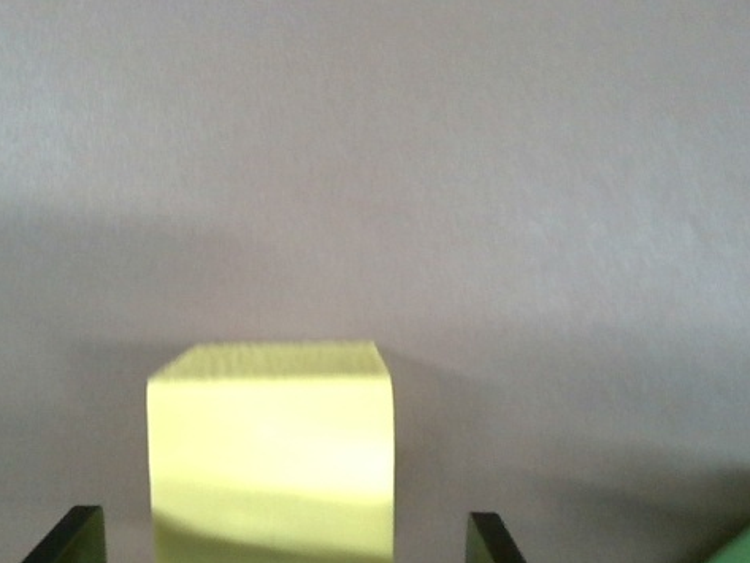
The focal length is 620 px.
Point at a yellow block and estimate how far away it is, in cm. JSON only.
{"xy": [273, 433], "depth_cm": 14.1}
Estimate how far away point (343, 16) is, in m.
0.191
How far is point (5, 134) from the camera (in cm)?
19.7
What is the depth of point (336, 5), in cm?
19.1
